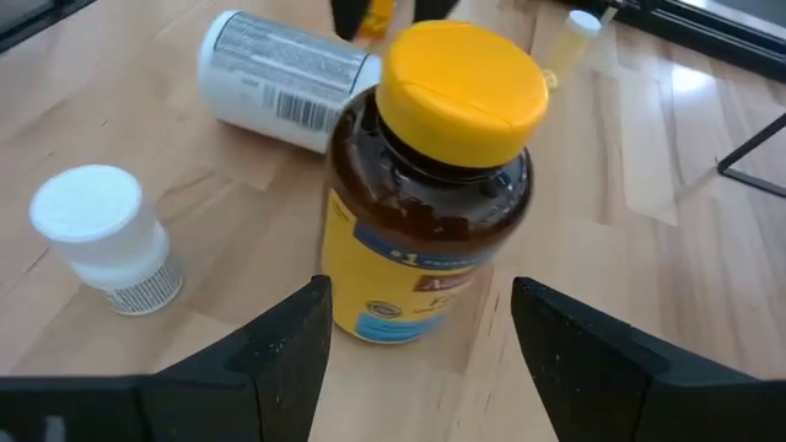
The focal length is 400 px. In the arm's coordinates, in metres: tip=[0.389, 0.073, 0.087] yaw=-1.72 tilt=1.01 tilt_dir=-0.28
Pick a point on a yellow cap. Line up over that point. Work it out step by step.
Yellow cap: at (462, 92)
Spot straight below the gripper: (369, 385)
Offset right in the picture: about 0.000 m
Offset up in the picture: about 0.035 m
Picture right, in the arm's axes = (cos(yaw), sin(yaw)) = (cos(-1.72), sin(-1.72)) = (-0.149, -0.989)
Picture up, in the arm's axes = (-sin(yaw), cos(yaw)) = (0.989, -0.149)
Move = offset right * picture right + offset up * picture up = 0.000 * (-0.149, -0.989) + 0.035 * (0.989, -0.149) = (0.035, -0.005) m
New position = tip + move = (0.389, 0.073) + (0.035, -0.005) = (0.424, 0.068) m
Length of the move = sqrt(0.035^2 + (-0.005)^2) = 0.035 m
Lined up to begin with (within 0.02 m)? 0.035 >= 0.02, so no
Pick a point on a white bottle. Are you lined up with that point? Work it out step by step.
White bottle: at (283, 77)
Spot straight below the gripper: (369, 385)
Offset right in the picture: about -0.061 m
Offset up in the picture: about 0.134 m
Picture right, in the arm's axes = (cos(yaw), sin(yaw)) = (cos(-1.72), sin(-1.72)) = (-0.149, -0.989)
Picture up, in the arm's axes = (-sin(yaw), cos(yaw)) = (0.989, -0.149)
Move = offset right * picture right + offset up * picture up = -0.061 * (-0.149, -0.989) + 0.134 * (0.989, -0.149) = (0.142, 0.040) m
New position = tip + move = (0.389, 0.073) + (0.142, 0.040) = (0.531, 0.113) m
Length of the move = sqrt(0.142^2 + 0.040^2) = 0.148 m
Lined up (within 0.02 m)? 0.148 >= 0.02, so no
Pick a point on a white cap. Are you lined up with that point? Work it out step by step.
White cap: at (91, 210)
Spot straight below the gripper: (369, 385)
Offset right in the picture: about -0.109 m
Offset up in the picture: about 0.034 m
Picture right, in the arm's axes = (cos(yaw), sin(yaw)) = (cos(-1.72), sin(-1.72)) = (-0.149, -0.989)
Picture up, in the arm's axes = (-sin(yaw), cos(yaw)) = (0.989, -0.149)
Move = offset right * picture right + offset up * picture up = -0.109 * (-0.149, -0.989) + 0.034 * (0.989, -0.149) = (0.050, 0.103) m
New position = tip + move = (0.389, 0.073) + (0.050, 0.103) = (0.439, 0.176) m
Length of the move = sqrt(0.050^2 + 0.103^2) = 0.114 m
Lined up (within 0.02 m)? 0.114 >= 0.02, so no
